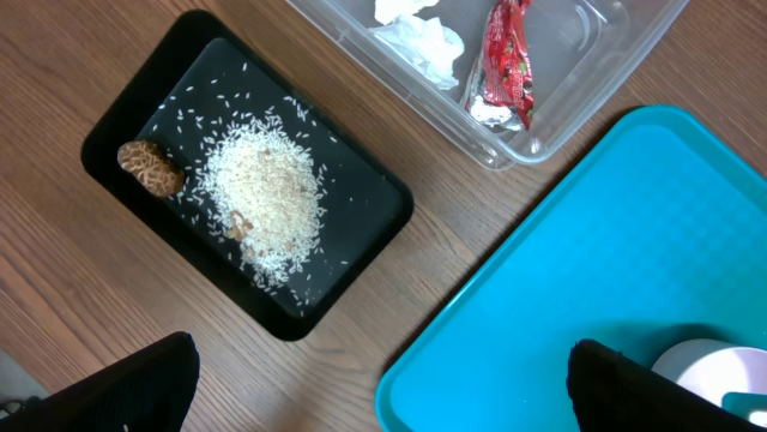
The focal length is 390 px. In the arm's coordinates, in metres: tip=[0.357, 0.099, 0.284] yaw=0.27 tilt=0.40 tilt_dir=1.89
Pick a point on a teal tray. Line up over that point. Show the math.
Teal tray: pixel (627, 269)
Where the gripper would land: (391, 234)
Gap right in the picture ≈ 0.230 m
Gap up in the picture ≈ -0.031 m
Picture right, in the arm's axes = (cos(yaw), sin(yaw)) = (cos(0.27), sin(0.27)) = (0.964, 0.267)
Picture up, in the arm's axes = (-sin(yaw), cos(yaw)) = (-0.267, 0.964)
Move = gap right · picture right + gap up · picture up = 0.230 · (0.964, 0.267) + (-0.031) · (-0.267, 0.964) = (0.230, 0.032) m
Target = tip + move = (0.357, 0.099) + (0.230, 0.032) = (0.587, 0.131) m
Length of the move = √(0.230² + 0.032²) = 0.232 m
Lined up before the move (within 0.02 m)? 0.232 ≥ 0.02, so no
